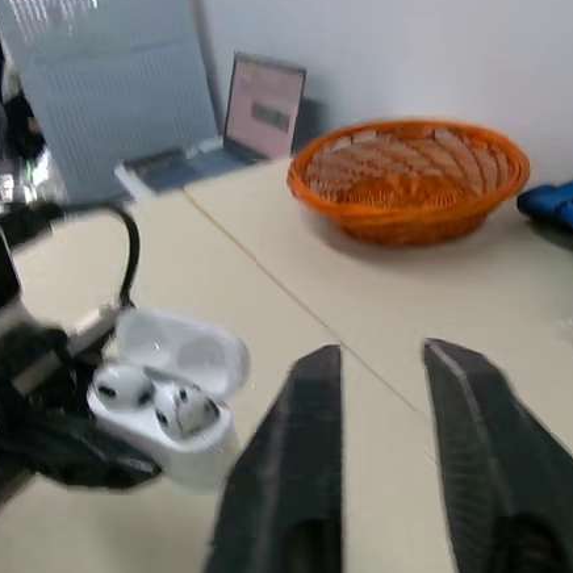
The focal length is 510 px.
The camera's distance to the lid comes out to 192 millimetres.
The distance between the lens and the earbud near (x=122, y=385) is 187 millimetres.
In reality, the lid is 23 millimetres wide.
